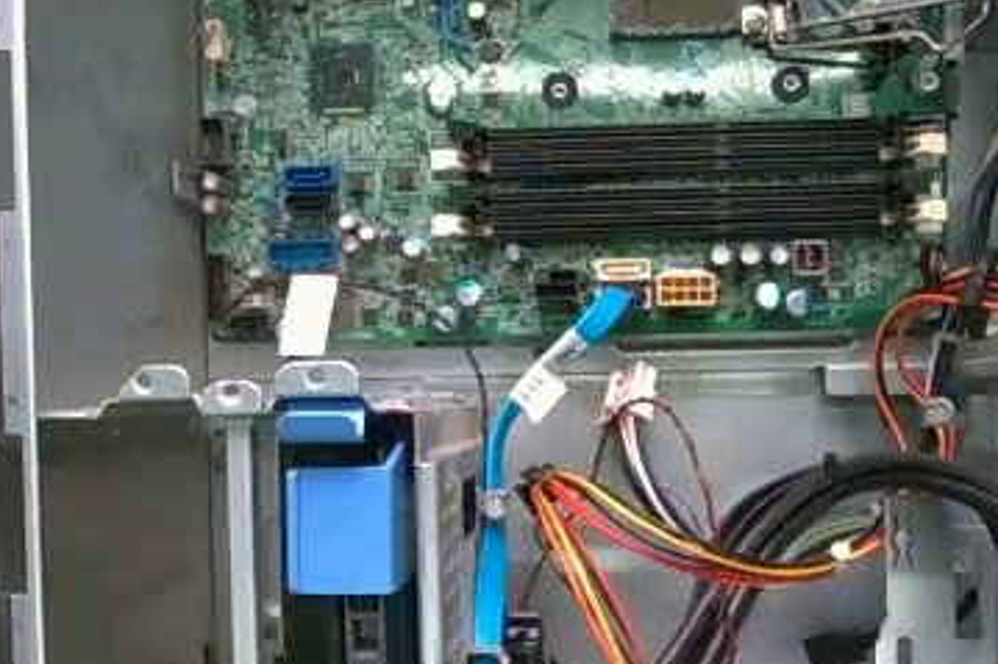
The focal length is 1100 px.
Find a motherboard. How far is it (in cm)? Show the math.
Pixel: (579, 12)
Endpoints: (204, 36), (960, 36)
Size in pixels = 960 - 204 = 756 px
Real size: about 24.5 cm
Distance from the camera = focal length * real size / size in pixels = 1100 * 24.5 / 756 = 35.6 cm
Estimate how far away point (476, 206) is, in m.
0.351
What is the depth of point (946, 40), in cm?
34.3
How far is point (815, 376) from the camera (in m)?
0.371
